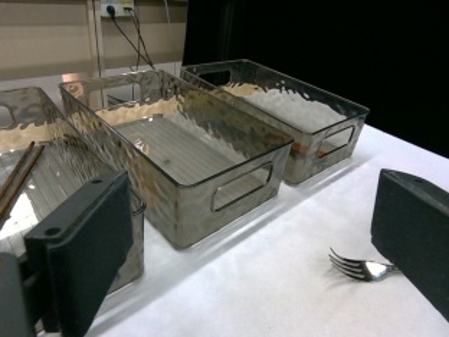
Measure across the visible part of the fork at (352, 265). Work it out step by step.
Real span ≈ 5.3 cm
Opposite edges: (331, 260), (387, 275)
Apparent span = √((387 - 331)² + (275 - 260)²) = 58 px
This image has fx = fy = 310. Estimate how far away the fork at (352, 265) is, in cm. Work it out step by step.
Distance from the camera = focal length × real span / apparent span = 310 × 5.3 / 58 = 28.3 cm
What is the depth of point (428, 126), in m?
0.87
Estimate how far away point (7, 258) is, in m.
0.06
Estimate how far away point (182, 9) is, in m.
1.74
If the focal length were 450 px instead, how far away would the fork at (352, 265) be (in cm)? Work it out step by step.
Distance from the camera = focal length × real span / apparent span = 450 × 5.3 / 58 = 41.1 cm
